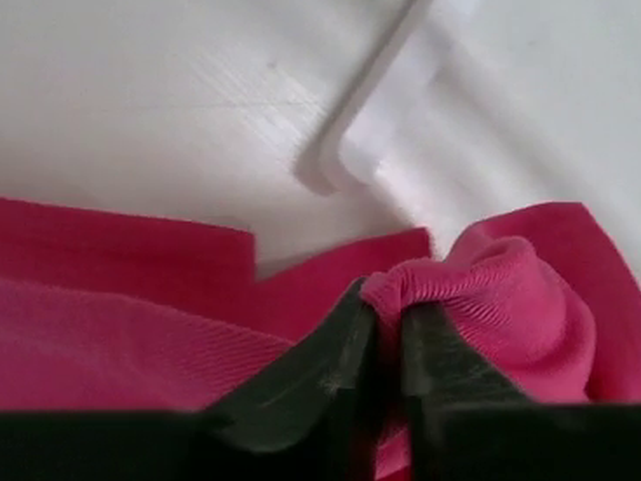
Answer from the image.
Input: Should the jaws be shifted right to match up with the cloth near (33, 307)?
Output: No.
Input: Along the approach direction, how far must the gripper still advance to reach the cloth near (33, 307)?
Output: That'd be 2.2 in.
